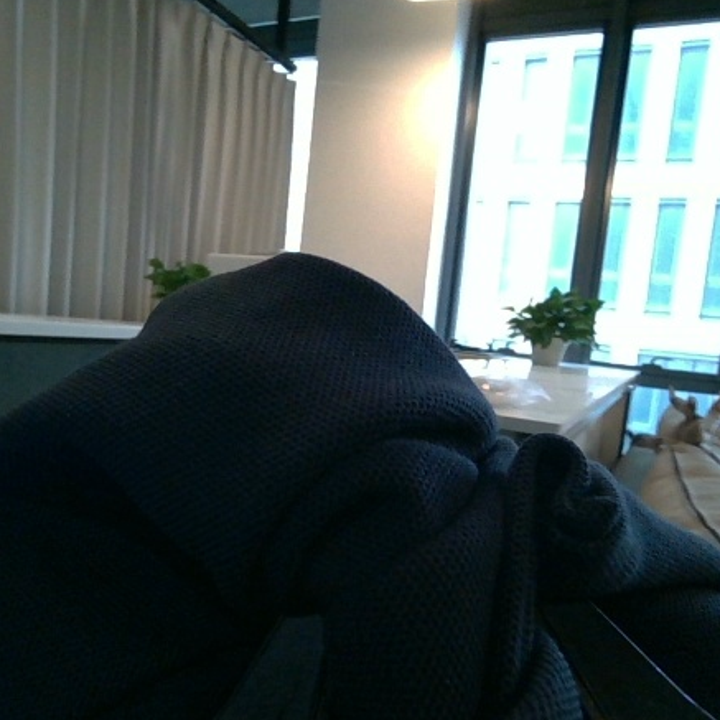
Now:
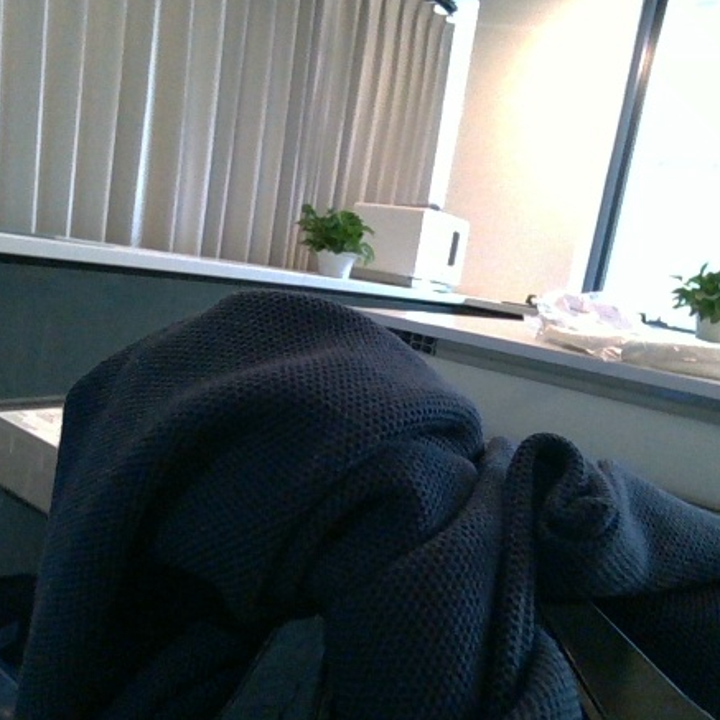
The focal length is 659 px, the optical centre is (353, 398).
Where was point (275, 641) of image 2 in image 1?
on the gripper
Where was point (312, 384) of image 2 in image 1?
moved
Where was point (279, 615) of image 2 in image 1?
on the gripper
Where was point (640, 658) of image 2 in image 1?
on the gripper
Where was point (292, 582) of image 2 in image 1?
on the gripper
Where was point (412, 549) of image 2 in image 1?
on the gripper
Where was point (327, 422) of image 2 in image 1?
moved
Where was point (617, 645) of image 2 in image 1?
on the gripper
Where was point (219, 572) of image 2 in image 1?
on the gripper
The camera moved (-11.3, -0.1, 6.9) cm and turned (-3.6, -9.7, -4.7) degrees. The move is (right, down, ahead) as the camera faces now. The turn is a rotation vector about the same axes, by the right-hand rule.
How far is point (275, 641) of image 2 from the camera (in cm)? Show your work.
In image 1: it moves with the camera, so can't triangulate
Depth ≈ 7.2 cm
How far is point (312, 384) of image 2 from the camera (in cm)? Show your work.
In image 1: it moved, so can't triangulate
Depth ≈ 8.0 cm
